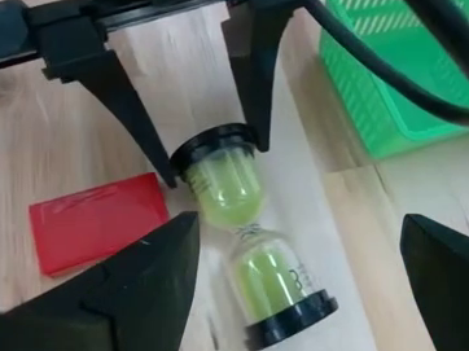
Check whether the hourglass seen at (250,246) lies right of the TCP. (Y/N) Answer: N
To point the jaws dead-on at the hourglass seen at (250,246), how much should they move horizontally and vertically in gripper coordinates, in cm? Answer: left: 1.7 centimeters, then down: 5.8 centimeters
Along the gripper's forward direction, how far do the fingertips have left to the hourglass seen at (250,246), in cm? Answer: 8.4 centimeters
